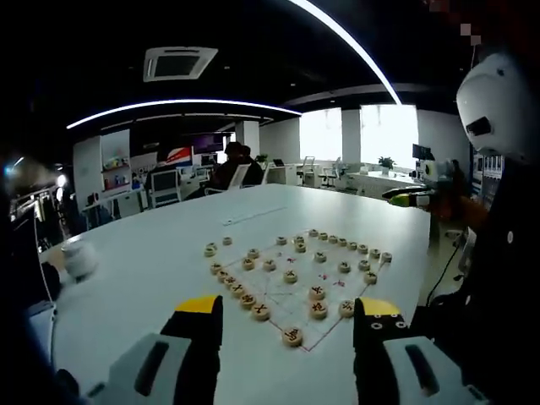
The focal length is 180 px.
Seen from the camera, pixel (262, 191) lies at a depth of 44.4 inches.
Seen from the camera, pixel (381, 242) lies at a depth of 15.7 inches.
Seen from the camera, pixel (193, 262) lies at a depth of 14.7 inches.
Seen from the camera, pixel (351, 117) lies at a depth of 160.3 inches.
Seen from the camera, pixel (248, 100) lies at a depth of 161.3 inches.
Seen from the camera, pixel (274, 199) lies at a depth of 35.6 inches.
